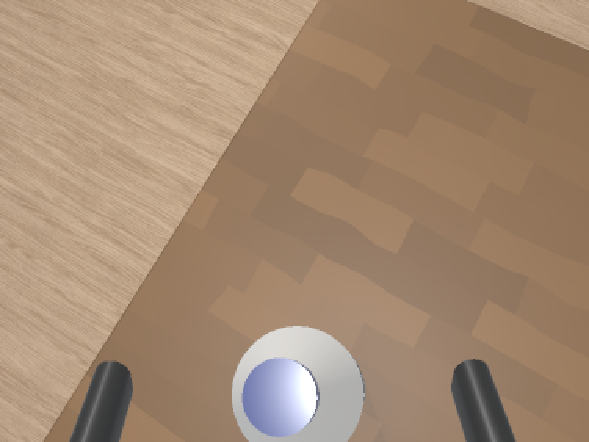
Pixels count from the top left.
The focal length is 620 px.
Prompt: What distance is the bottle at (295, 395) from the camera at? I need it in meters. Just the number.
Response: 0.248

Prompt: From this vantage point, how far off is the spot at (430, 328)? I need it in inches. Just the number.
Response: 17.6

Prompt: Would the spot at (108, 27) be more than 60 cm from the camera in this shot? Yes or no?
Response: Yes

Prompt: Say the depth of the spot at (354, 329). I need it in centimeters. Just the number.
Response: 45.2

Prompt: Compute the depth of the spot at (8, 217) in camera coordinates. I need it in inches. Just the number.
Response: 52.6

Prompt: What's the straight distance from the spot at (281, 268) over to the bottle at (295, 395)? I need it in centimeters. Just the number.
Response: 22.4

